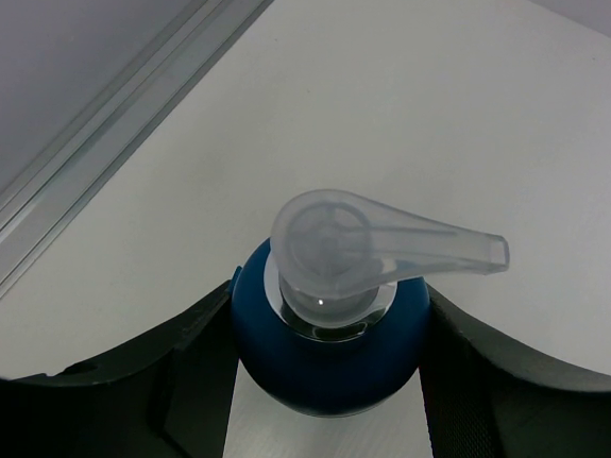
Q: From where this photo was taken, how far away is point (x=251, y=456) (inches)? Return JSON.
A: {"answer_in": 8.7}
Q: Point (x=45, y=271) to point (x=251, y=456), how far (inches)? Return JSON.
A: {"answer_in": 6.8}
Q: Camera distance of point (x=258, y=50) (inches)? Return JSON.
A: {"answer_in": 12.6}
